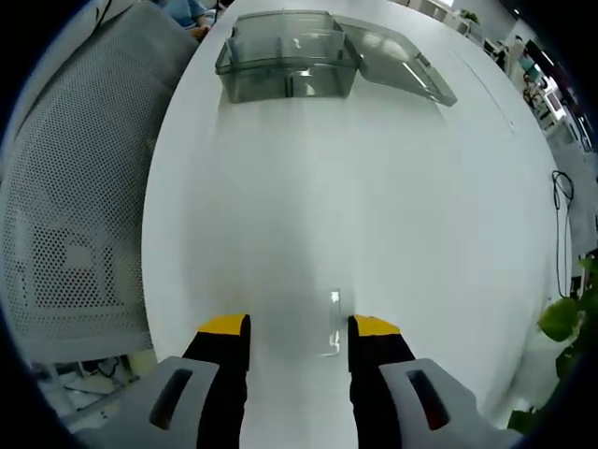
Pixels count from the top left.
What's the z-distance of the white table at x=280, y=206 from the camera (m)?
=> 0.132
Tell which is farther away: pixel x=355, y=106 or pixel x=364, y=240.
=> pixel x=355, y=106
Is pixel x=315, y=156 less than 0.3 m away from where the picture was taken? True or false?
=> true
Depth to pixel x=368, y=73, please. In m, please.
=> 0.117
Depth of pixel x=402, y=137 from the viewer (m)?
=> 0.146
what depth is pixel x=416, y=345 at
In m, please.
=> 0.114
